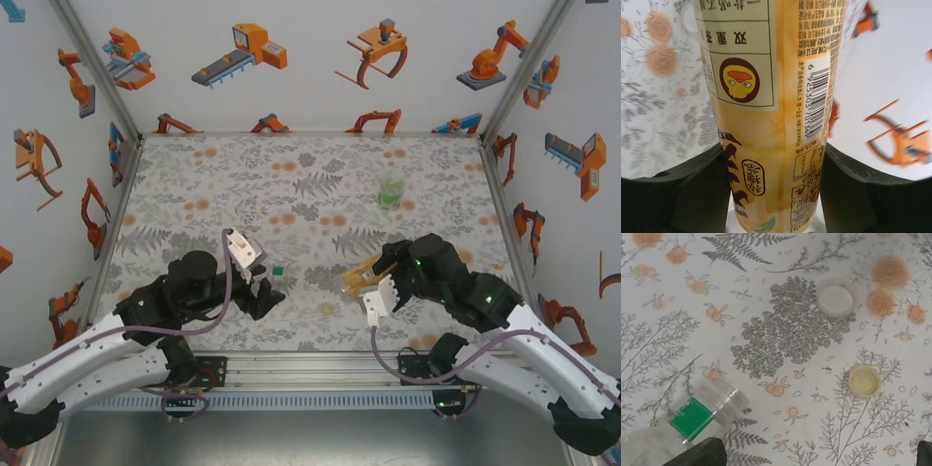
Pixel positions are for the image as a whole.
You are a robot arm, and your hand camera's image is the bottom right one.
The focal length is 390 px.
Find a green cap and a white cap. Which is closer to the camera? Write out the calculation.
Green cap: pixel (691, 419), depth: about 29.3 cm
White cap: pixel (835, 298), depth: about 39.3 cm
Compare the depths: 29.3 < 39.3
Closer: green cap
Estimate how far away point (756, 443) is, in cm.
34.5
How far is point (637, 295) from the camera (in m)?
0.376
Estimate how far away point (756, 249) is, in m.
0.406
